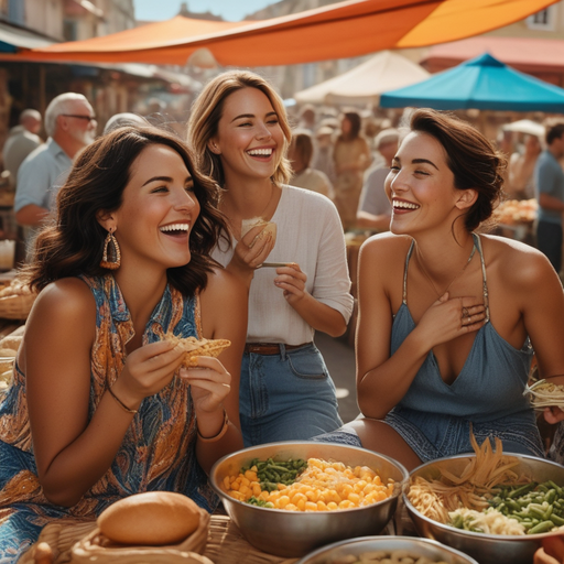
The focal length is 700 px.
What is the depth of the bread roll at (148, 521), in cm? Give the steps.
Endpoints: (96, 520), (199, 516)
True size ≈ 23.0 cm
Size in the image = √((199 - 96)² + (520 - 516)²) = 103 px
Distance = focal length · true size / size in the image = 700 · 23.0 / 103 = 156.3 cm
